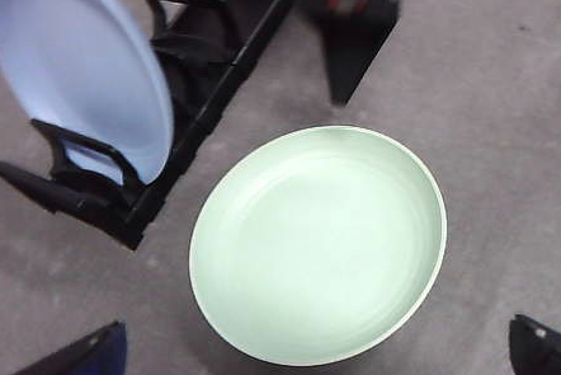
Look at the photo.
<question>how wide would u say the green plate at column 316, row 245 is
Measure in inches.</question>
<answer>Approx. 7.9 inches.</answer>
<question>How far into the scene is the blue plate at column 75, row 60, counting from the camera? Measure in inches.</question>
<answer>Approx. 19.2 inches.</answer>
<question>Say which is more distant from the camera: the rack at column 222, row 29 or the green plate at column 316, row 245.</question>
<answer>The rack.</answer>
